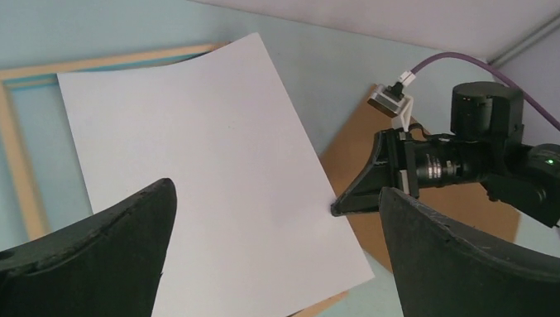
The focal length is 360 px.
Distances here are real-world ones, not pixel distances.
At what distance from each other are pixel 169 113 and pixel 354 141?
318 mm

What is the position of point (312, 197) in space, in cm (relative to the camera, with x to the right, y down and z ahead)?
(4.4, 5.2, 48.1)

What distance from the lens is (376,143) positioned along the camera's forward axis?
43.5 centimetres

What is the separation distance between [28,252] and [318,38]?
68.8 cm

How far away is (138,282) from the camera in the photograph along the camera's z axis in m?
0.11

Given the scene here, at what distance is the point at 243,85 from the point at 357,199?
0.25 metres

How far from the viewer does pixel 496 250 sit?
0.08 m

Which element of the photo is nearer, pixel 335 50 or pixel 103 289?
pixel 103 289

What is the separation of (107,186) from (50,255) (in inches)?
16.00

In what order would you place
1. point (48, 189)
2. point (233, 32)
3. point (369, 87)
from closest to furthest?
point (48, 189), point (233, 32), point (369, 87)

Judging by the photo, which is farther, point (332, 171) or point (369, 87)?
point (369, 87)

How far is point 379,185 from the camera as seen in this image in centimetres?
43.4

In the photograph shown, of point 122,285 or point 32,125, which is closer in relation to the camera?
point 122,285

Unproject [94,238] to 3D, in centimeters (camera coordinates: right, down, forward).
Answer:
(-4.8, 2.1, 9.1)

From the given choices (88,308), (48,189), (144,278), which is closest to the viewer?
(88,308)

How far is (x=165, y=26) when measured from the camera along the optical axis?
1.902ft

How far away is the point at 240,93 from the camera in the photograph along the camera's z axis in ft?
1.81

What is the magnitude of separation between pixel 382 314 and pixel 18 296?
54.7 cm

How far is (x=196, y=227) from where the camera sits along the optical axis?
0.47 meters

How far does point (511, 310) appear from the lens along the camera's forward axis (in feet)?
0.21

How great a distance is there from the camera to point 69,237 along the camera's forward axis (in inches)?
3.65

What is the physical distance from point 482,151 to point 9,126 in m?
0.56

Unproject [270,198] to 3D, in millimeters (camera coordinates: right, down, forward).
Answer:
(-14, 55, 497)
